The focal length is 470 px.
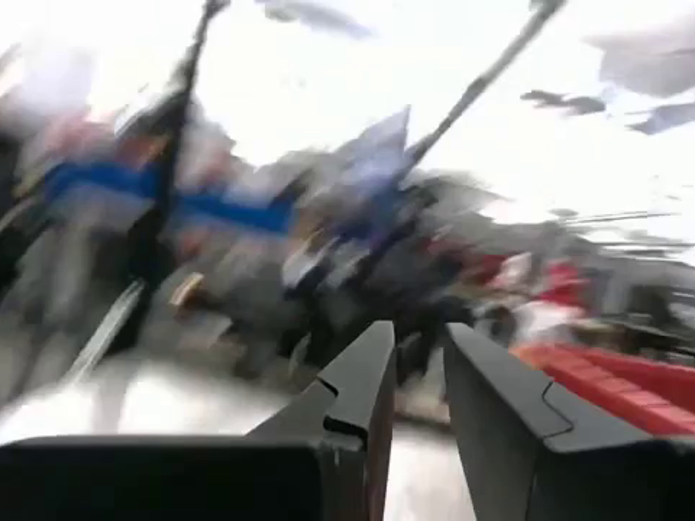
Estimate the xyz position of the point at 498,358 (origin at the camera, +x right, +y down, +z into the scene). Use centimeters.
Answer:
(2.7, 1.8, 8.4)

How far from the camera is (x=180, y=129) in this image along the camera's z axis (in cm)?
74.4

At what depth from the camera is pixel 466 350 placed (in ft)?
0.305

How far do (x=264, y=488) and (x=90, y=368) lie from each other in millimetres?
728

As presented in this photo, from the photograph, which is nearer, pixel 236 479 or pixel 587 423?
pixel 236 479

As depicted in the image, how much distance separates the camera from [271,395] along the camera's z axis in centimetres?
72.8

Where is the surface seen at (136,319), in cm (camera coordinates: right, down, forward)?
(-33.8, 9.4, 77.3)

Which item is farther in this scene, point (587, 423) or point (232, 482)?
point (587, 423)

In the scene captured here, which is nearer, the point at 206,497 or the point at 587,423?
the point at 206,497

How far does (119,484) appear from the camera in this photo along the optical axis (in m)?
0.035

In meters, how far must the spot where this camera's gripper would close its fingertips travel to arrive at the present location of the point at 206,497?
0.078

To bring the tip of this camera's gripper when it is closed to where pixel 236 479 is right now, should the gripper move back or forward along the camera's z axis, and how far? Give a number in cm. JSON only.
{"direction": "back", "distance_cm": 7.3}

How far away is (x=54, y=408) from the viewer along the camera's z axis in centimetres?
53.5

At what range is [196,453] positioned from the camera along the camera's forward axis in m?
0.035

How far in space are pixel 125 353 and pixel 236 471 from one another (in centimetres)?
79.7

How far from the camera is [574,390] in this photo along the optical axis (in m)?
0.412

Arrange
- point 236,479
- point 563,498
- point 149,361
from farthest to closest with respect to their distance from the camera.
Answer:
point 149,361, point 563,498, point 236,479

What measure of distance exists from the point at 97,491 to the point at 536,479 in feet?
0.185

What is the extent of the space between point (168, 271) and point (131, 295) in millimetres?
68

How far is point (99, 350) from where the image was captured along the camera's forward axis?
69.5cm

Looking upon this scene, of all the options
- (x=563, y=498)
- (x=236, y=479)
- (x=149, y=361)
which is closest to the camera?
(x=236, y=479)

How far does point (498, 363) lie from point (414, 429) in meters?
0.710

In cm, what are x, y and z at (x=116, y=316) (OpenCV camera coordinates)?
(-34.9, 8.4, 72.9)

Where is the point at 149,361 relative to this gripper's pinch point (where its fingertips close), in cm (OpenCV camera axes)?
(-32.2, 13.7, 63.6)

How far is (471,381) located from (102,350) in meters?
0.724

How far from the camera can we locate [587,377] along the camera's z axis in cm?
40.6
